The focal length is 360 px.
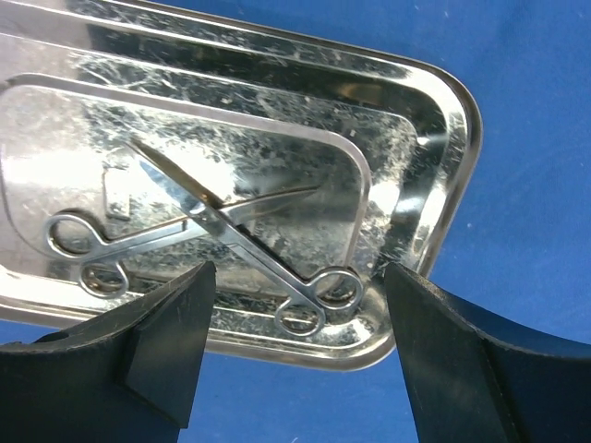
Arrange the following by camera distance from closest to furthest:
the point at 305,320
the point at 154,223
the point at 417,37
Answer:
the point at 417,37, the point at 154,223, the point at 305,320

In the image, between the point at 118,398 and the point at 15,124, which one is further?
the point at 15,124

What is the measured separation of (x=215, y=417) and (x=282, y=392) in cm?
5.3

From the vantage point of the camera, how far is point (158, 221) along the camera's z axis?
17.5cm

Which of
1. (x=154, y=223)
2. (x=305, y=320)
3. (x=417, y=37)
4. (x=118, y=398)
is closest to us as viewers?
(x=118, y=398)

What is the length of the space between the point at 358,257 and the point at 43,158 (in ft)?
0.501

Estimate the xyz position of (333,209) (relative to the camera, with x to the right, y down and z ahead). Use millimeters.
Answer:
(14, -8, 169)

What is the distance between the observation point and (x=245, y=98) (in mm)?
149

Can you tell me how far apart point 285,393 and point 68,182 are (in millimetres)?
171

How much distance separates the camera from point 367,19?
0.135 metres

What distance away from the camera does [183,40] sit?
13.8 cm

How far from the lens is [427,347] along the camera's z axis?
0.328 ft

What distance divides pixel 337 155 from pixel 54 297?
0.171 metres

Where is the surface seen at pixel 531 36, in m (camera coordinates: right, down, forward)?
(0.088, -0.073, 0.138)

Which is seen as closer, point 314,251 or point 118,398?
point 118,398

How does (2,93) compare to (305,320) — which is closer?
(2,93)

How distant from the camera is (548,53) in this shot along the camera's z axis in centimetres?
14.1

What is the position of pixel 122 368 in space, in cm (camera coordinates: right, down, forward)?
(-3.7, 2.9, 7.3)

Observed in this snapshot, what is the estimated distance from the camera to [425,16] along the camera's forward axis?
134mm

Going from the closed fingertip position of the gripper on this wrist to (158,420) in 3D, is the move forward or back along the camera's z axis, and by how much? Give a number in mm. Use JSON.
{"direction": "back", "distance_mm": 59}

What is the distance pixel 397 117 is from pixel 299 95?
0.137 ft

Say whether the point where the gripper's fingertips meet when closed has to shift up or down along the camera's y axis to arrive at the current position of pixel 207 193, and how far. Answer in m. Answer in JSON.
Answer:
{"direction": "up", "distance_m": 0.034}

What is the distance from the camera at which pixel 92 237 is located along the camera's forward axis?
177mm

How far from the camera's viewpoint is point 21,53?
0.143m

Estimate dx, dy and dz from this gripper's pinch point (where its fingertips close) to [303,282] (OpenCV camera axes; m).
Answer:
(0.002, 0.010, 0.036)

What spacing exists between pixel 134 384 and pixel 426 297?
0.076 meters

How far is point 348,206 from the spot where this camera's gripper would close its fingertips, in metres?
0.040
